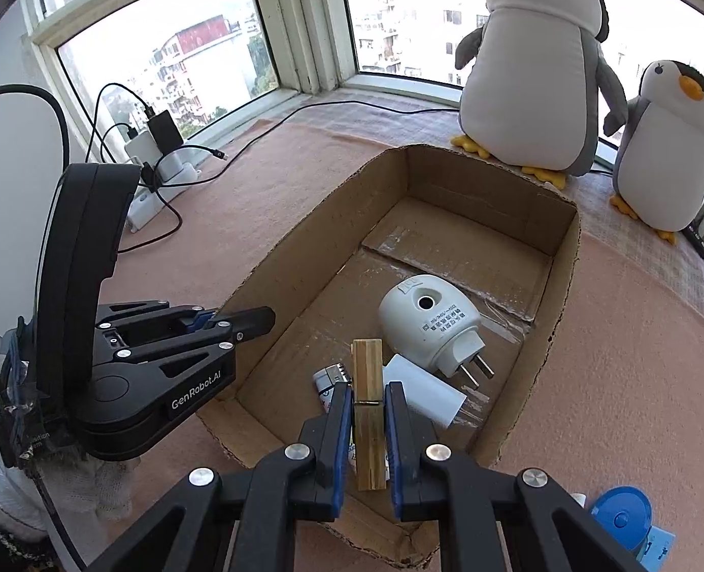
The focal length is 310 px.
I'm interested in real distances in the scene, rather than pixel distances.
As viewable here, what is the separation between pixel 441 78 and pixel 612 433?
552 mm

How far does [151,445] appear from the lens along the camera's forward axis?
0.085m

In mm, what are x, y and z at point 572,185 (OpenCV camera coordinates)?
(260, -127, 294)

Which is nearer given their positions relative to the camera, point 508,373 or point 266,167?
point 508,373

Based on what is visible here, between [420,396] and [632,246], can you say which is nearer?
[420,396]

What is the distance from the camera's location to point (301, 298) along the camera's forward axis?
0.765 ft

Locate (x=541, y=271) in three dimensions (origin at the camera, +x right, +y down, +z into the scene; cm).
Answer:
(15.5, -1.5, 22.4)

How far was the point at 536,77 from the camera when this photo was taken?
228 mm

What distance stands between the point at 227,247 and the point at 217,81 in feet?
1.253

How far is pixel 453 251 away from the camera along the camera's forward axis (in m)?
0.247

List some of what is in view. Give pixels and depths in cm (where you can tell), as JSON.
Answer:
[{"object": "cardboard box", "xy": [564, 272]}, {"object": "wooden clothespin", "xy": [368, 409], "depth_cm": 11.1}, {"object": "white charger", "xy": [424, 397], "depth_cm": 15.0}]

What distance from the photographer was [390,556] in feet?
0.310

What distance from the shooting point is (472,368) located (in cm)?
19.1

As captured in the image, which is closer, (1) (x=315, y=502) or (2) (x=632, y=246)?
(1) (x=315, y=502)

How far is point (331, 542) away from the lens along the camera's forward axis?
0.144 m

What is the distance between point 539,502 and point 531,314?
0.597ft

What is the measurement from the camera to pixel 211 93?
0.451 m

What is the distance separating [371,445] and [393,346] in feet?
0.255
